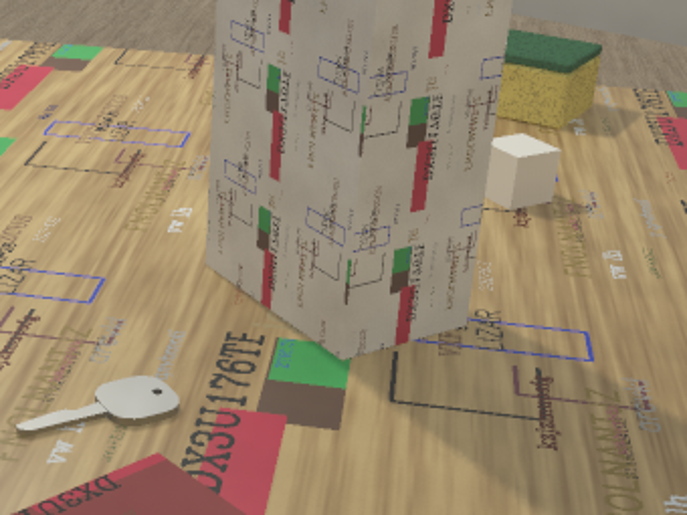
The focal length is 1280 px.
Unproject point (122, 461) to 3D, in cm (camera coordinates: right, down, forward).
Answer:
(-7.5, 6.9, 42.9)

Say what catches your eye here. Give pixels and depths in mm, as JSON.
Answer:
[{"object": "key", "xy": [114, 404], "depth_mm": 456}, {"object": "cube", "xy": [522, 172], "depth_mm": 666}, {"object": "box", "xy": [356, 104], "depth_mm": 470}]

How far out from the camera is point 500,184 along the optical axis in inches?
26.55

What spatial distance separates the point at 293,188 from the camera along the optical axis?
0.51 metres

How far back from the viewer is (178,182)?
2.204 ft

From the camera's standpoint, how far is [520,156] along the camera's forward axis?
0.66 meters

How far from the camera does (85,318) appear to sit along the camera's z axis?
20.57 inches

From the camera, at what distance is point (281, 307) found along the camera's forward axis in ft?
1.76

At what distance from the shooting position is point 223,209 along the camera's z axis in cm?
55.8

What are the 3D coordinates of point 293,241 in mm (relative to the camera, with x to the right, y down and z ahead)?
(-20, -7, 519)

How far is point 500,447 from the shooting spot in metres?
0.46
